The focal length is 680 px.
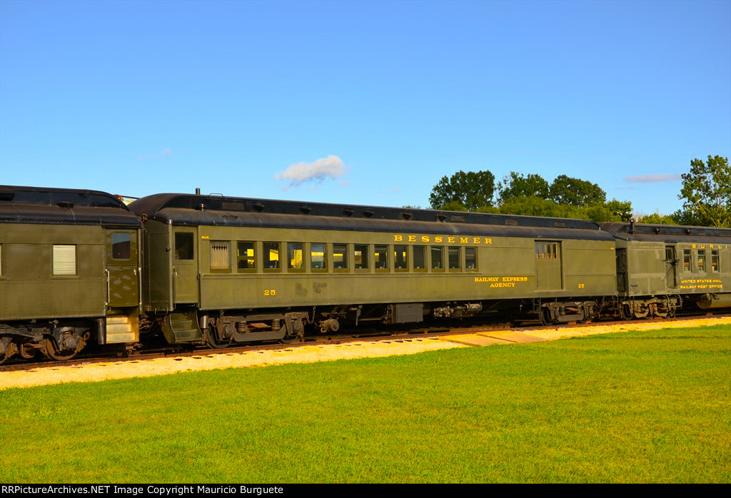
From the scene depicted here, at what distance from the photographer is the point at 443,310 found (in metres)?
22.9

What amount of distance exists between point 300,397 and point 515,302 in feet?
51.8

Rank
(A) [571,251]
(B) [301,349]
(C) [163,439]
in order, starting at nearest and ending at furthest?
(C) [163,439]
(B) [301,349]
(A) [571,251]

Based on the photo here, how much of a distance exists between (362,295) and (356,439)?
12.3 m

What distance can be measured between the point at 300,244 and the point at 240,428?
10.8 metres

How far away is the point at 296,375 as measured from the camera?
43.9 feet

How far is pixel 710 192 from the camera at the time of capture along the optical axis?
2462 inches

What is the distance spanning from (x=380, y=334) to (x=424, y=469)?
15.7m

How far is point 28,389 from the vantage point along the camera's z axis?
1236 cm

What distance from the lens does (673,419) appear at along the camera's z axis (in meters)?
8.95

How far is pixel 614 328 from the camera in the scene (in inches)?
941

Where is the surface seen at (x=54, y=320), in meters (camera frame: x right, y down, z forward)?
(-7.13, 1.65, 15.50)

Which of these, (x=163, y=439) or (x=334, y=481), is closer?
(x=334, y=481)

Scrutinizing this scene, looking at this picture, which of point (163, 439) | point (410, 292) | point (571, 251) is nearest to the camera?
point (163, 439)

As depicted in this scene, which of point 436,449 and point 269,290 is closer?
point 436,449

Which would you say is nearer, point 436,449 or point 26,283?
point 436,449

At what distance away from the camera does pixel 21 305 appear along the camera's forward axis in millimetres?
14875

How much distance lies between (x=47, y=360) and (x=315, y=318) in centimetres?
750

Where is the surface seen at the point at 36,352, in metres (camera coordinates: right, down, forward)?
(-7.95, 2.49, 16.33)

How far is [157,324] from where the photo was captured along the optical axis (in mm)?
17859

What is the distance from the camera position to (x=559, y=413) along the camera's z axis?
9398 mm

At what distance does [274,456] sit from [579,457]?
10.9ft

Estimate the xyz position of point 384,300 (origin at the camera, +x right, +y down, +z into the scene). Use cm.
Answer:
(59, 161, 2098)
